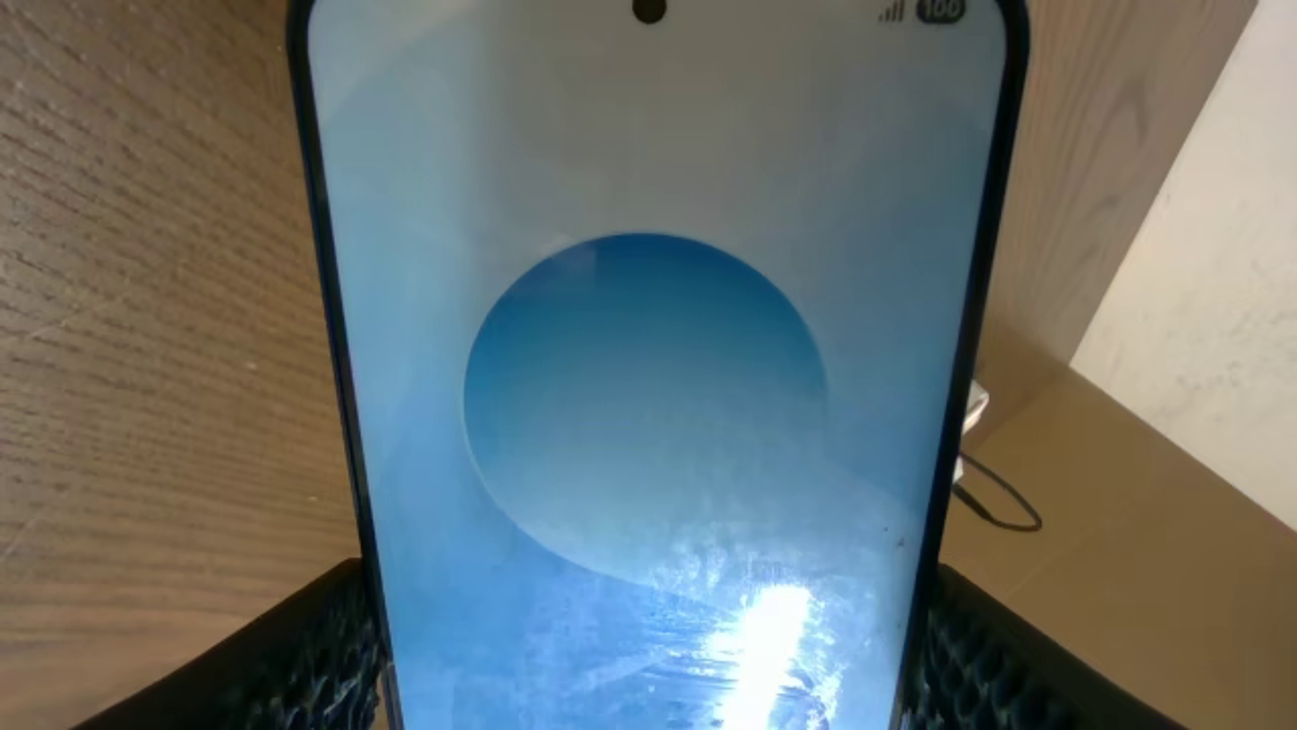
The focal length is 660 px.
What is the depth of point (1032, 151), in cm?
32.1
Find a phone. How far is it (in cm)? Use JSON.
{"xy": [659, 195], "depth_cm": 7.1}
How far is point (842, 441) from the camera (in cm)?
8.0
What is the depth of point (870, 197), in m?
0.07
